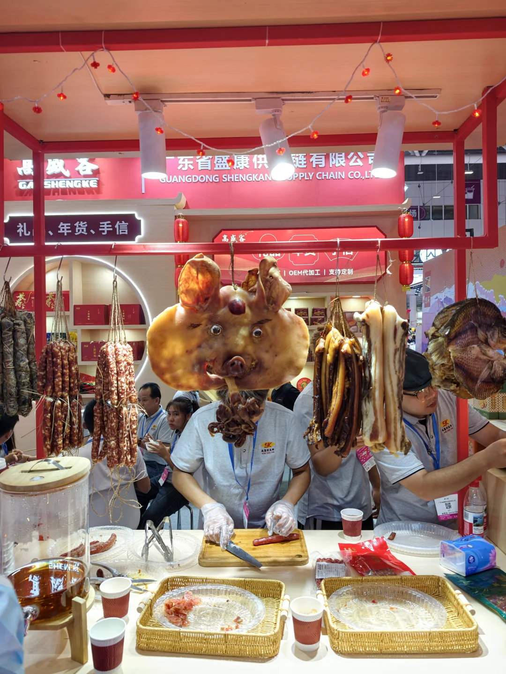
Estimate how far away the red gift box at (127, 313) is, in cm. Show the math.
Opposite edges: (107, 317), (145, 317)
Physical span ≈ 39.5 cm
Apparent span = 145 - 107 = 38 px
Focal length ≈ 470 px
Depth = focal length · physical span / apparent span = 470 · 39.5 / 38 = 488.6 cm
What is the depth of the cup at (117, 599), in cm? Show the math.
Opposite edges: (115, 577), (115, 617)
Physical span ≈ 10.6 cm
Apparent span = 617 - 577 = 40 px
Depth = focal length · physical span / apparent span = 470 · 10.6 / 40 = 124.5 cm
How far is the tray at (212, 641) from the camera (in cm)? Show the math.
Opposite edges: (140, 614), (284, 623)
Physical span ≈ 37.4 cm
Apparent span = √((284 - 140)² + (623 - 614)²) = 144 px
Depth = focal length · physical span / apparent span = 470 · 37.4 / 144 = 122.1 cm
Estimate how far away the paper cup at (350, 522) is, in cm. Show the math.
Opposite edges: (352, 508), (352, 541)
Physical span ≈ 11.8 cm
Apparent span = 541 - 508 = 33 px
Depth = focal length · physical span / apparent span = 470 · 11.8 / 33 = 168.1 cm
